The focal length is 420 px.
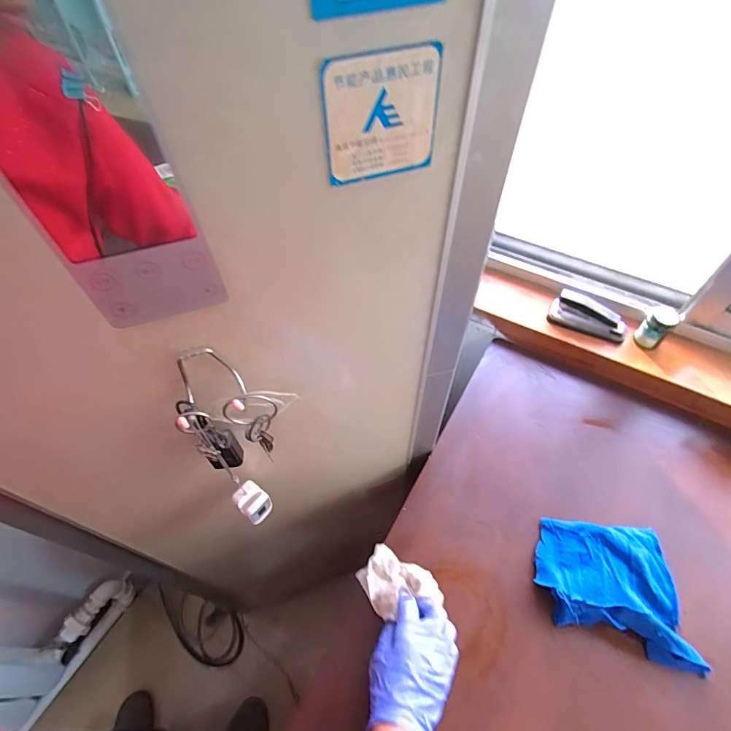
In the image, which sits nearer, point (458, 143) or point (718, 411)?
point (458, 143)

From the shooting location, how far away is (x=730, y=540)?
57.6 cm

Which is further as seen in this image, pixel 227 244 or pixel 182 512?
pixel 182 512

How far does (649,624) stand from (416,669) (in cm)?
29.8

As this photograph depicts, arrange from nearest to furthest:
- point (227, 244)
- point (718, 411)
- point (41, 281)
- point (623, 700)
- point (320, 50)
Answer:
point (320, 50) → point (41, 281) → point (227, 244) → point (623, 700) → point (718, 411)

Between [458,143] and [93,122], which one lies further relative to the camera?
[93,122]

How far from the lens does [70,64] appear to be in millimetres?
403

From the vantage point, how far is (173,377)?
1.087ft

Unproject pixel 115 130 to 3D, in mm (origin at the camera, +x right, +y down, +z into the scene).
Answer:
(-274, -258, 456)

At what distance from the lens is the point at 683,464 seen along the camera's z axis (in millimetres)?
677

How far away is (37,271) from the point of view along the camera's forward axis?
232mm

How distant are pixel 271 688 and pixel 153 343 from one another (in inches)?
51.61

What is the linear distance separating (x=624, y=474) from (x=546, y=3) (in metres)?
0.624

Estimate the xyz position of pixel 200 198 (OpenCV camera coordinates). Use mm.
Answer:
(-106, -108, 269)

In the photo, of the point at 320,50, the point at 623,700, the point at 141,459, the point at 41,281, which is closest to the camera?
the point at 320,50

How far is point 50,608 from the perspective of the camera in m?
0.943

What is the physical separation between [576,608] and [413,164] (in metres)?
0.556

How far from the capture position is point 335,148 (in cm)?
23.1

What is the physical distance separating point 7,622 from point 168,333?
0.952m

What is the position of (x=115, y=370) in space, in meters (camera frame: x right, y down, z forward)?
(-0.185, 0.004, 0.308)

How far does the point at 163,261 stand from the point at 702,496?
2.565 ft

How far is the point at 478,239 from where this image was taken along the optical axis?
1.088 feet

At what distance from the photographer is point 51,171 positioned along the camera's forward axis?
0.418 m
